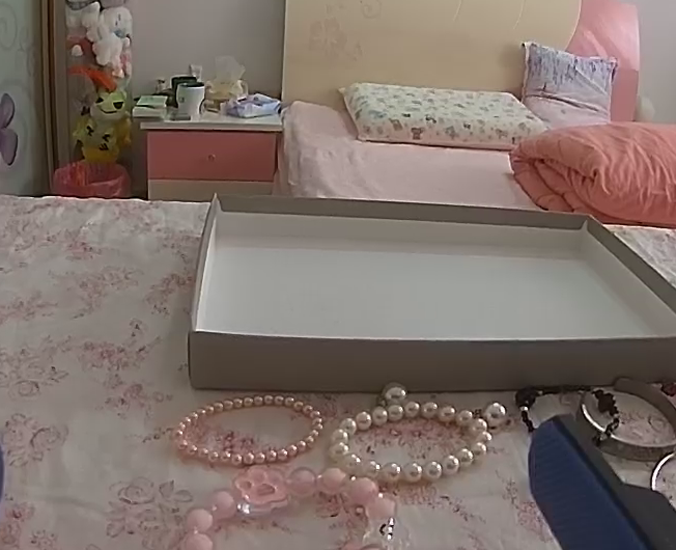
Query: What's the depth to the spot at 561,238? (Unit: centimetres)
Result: 54 centimetres
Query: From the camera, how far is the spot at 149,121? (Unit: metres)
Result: 2.00 metres
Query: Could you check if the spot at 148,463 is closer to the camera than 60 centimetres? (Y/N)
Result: Y
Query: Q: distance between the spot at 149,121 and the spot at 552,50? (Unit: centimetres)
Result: 152 centimetres
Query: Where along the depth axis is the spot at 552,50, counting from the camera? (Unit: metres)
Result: 2.25 metres
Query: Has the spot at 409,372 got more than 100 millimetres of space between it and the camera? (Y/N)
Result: Y
